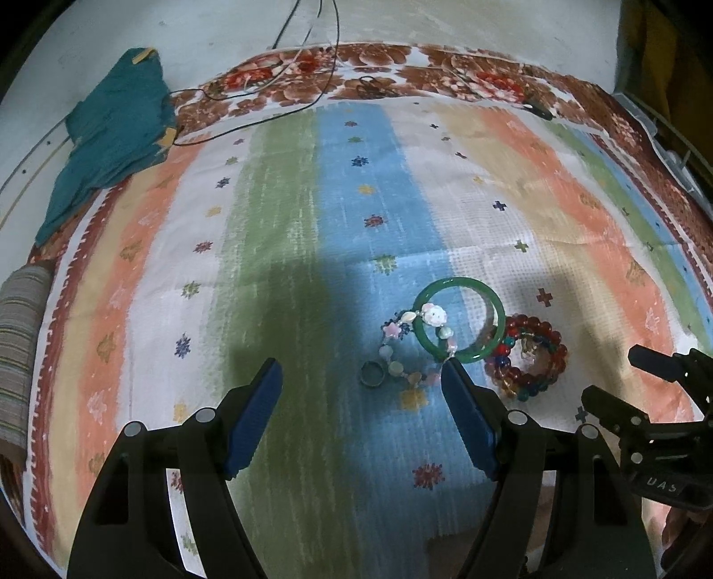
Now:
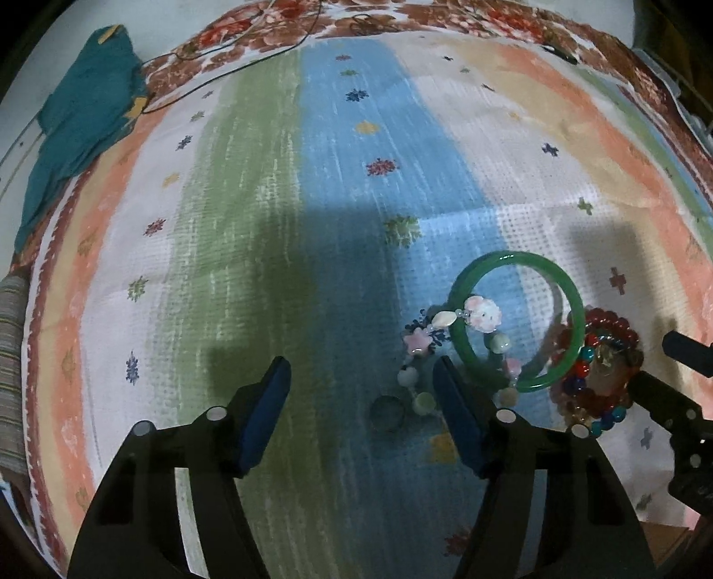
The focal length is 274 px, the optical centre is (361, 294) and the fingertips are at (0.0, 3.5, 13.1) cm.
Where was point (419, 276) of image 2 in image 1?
[394, 293]
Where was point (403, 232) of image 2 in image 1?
[385, 265]
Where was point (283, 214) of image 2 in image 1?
[306, 248]
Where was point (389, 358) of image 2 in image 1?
[374, 340]
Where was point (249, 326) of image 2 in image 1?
[282, 318]
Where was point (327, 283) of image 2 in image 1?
[335, 294]
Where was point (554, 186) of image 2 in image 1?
[498, 233]
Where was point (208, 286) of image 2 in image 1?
[251, 292]
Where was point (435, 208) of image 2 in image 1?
[407, 250]
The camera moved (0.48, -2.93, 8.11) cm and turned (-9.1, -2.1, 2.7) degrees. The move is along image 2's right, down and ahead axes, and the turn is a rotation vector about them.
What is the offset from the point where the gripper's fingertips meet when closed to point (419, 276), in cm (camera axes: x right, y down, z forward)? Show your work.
Match in image 1: (394, 293)
Lens distortion: small
Without the rotation = (394, 293) rotated by (9.1, 2.1, -2.7) degrees = (404, 247)
Disparity in y = 247 − 276 = -29 px
Pixels from centre = 247 − 294 = -47 px
Depth = (focal length × move down − pixels from centre × move ahead) ÷ disparity = (274 × (-2.93) − (-47) × 8.11) ÷ (-29) = (-802.82 − (-381.17)) ÷ (-29) = -421.65 ÷ (-29) = 14.5 cm
Right of the camera = (x − centre x) × depth ÷ focal length = (419 − 361) × 14.5 ÷ 274 = 3.1 cm
Down from the camera = (y − centre y) × depth ÷ focal length = (276 − 294) × 14.5 ÷ 274 = -1.0 cm
Offset = (right, down, depth) − fingertips = (3.1, -1.0, 14.5) − (0.0, 3.5, 13.1) = (3.1, -4.5, 1.4) cm
Between the fingers? no
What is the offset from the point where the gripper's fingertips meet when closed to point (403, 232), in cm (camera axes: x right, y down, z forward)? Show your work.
Match in image 1: (385, 265)
Lens distortion: too large to triangulate
Estimated depth ≈ 15.1 cm
Right of the camera = (x − centre x) × depth ÷ focal length = (403 − 361) × 15.1 ÷ 274 = 2.3 cm
Down from the camera = (y − centre y) × depth ÷ focal length = (232 − 294) × 15.1 ÷ 274 = -3.4 cm
Offset = (right, down, depth) − fingertips = (2.3, -3.4, 15.1) − (0.0, 3.5, 13.1) = (2.3, -6.9, 2.0) cm
Between the fingers? no
